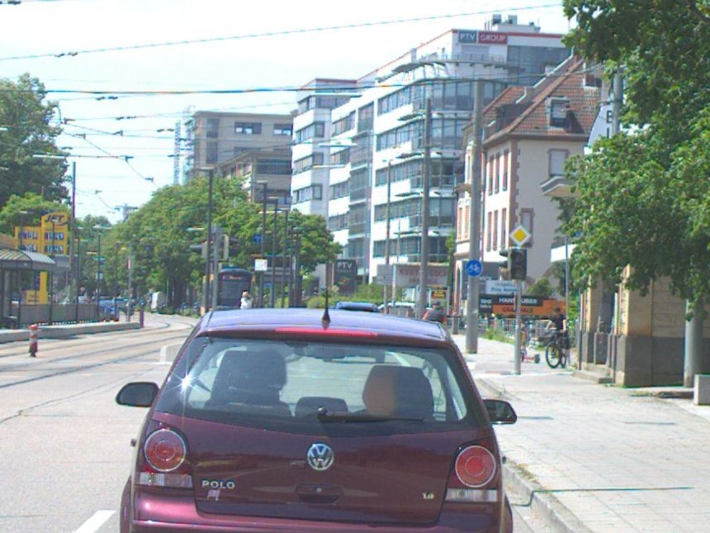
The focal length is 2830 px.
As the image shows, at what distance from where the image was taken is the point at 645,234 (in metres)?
50.7

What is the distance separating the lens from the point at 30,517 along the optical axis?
62.2 feet

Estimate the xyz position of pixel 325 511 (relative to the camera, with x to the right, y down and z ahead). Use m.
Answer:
(-0.11, 0.94, 10.93)

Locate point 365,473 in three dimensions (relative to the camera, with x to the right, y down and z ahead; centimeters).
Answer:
(4, 80, 1095)

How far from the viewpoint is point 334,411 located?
11408 millimetres

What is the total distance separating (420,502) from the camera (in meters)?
10.9

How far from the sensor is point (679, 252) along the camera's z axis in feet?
168

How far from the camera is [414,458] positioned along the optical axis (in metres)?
11.0

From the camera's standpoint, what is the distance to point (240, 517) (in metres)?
11.0

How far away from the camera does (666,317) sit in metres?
57.4

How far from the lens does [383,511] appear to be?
11.0m
